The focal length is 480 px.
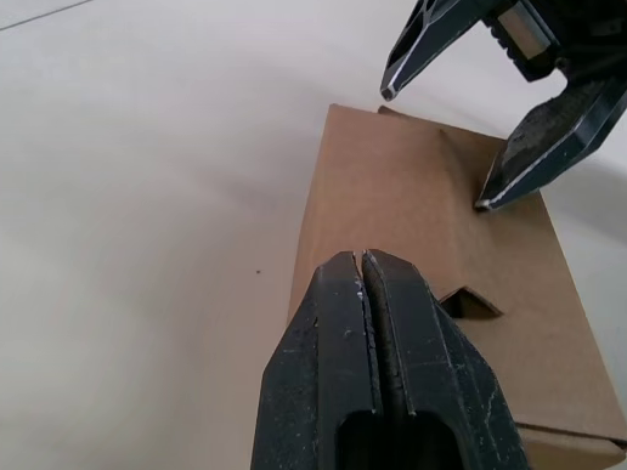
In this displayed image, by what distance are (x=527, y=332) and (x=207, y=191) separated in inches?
5.56

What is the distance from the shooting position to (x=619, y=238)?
0.918ft

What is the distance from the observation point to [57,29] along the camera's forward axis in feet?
0.84

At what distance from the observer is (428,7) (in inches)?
5.31

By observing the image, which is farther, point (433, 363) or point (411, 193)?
point (411, 193)

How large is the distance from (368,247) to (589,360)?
55 millimetres

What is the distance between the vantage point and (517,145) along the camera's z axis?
0.454 feet

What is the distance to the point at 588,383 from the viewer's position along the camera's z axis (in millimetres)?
100

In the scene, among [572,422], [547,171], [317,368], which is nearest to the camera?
[317,368]

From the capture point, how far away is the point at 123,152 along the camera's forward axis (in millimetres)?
208

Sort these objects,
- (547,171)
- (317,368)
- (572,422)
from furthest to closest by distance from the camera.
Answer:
(547,171) > (572,422) > (317,368)

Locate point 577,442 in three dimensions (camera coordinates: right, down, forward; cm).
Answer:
(5.1, 4.0, 9.2)

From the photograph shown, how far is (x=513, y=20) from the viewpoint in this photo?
153 millimetres

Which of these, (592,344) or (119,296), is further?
(119,296)

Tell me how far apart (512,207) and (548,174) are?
1.3cm

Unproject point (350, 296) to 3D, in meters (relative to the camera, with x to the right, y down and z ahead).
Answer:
(0.006, 0.010, 0.074)

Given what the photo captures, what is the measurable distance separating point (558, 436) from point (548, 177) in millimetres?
69

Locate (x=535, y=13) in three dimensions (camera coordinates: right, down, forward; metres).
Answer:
(0.070, -0.069, 0.148)

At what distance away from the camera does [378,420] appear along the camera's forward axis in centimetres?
5.9

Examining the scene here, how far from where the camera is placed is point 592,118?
0.13m

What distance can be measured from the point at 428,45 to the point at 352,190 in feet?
0.16

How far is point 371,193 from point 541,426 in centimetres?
6.4

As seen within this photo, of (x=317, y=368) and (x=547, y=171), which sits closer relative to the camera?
(x=317, y=368)
